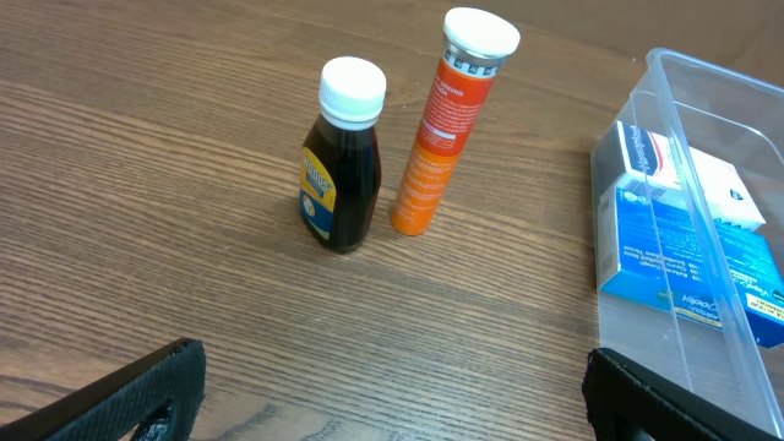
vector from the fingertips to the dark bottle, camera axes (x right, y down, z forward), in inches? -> -1.0, -2.4, 4.1
